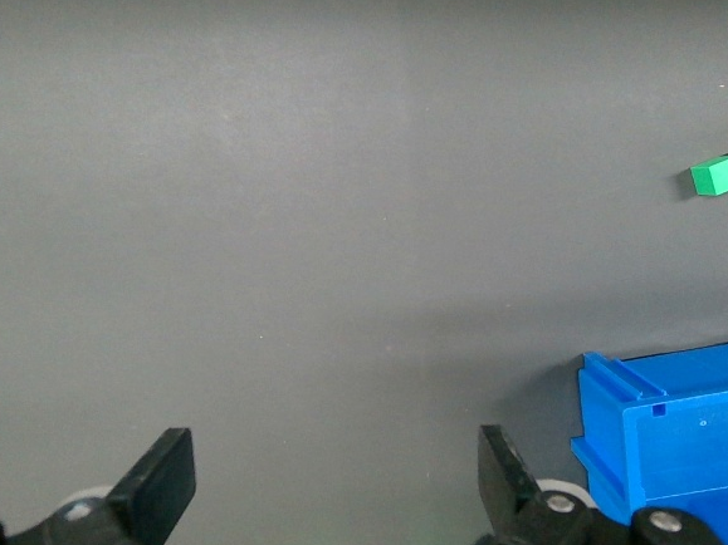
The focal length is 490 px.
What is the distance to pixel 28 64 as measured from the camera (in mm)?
555

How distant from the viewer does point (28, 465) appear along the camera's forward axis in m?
0.638

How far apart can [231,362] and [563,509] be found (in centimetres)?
55.9

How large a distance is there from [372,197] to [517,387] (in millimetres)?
304

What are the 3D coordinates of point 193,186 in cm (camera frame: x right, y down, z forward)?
(-20.3, -10.2, 57.9)

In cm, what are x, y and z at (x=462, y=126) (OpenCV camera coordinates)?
(11.5, -17.1, 56.8)

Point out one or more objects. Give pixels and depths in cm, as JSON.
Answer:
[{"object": "green cube", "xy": [717, 176], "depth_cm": 54.0}]

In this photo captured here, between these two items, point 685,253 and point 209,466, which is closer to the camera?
point 685,253

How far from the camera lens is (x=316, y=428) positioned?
0.631m

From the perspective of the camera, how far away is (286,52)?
55.4 centimetres

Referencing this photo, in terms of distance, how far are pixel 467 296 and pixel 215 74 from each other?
1.297 feet

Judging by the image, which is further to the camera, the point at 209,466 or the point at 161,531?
the point at 209,466

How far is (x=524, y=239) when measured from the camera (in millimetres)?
590

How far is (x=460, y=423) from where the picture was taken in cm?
63.0

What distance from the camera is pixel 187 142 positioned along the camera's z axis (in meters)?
0.570

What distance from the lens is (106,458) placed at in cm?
63.7

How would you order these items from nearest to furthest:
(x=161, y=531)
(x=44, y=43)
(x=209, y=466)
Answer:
(x=161, y=531)
(x=44, y=43)
(x=209, y=466)

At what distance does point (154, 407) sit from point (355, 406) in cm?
25.9
